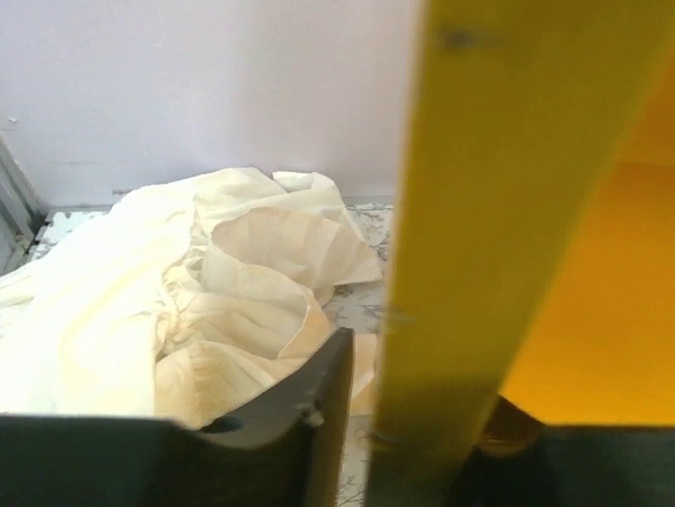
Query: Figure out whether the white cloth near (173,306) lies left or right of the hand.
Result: left
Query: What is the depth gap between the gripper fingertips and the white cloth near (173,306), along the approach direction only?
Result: 104 mm
